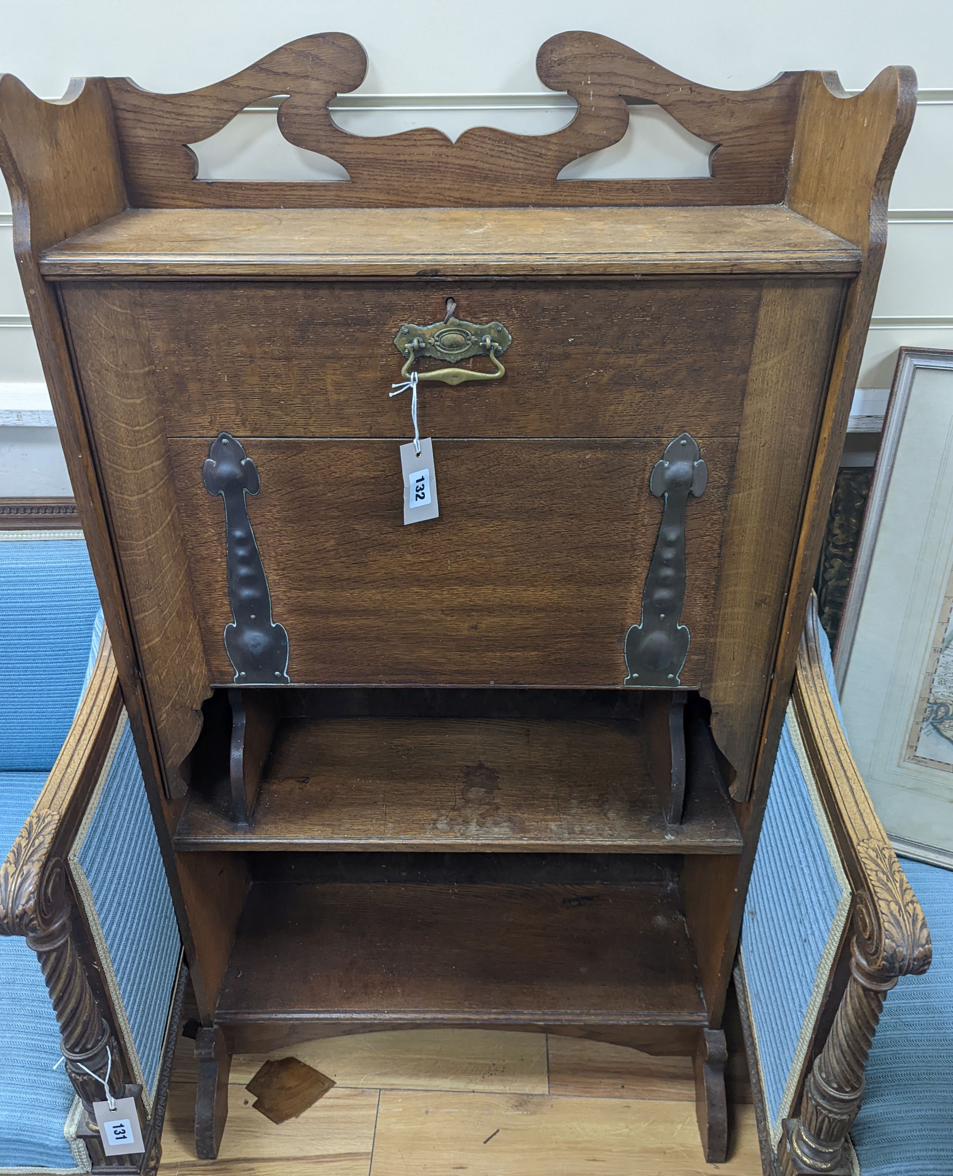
Which is physically bigger? the wooden shelf @ (446, 246) or the auction tag @ (419, 482)
=> It'd be the wooden shelf.
Estimate the actual length of the carved scroll back rail.
=> About 722 mm, I think.
Before I do anything, I need to know how wide the auction tag @ (419, 482) is.
=> It measures about 30 mm.
Need depth of the carved scroll back rail from the camera.
=> About 1360 mm.
Let me know the depth of the auction tag @ (419, 482).
=> Around 1195 mm.
Could you tell me how far apart the auction tag @ (419, 482) and the wooden shelf @ (446, 246) really are?
=> Somewhere around 219 mm.
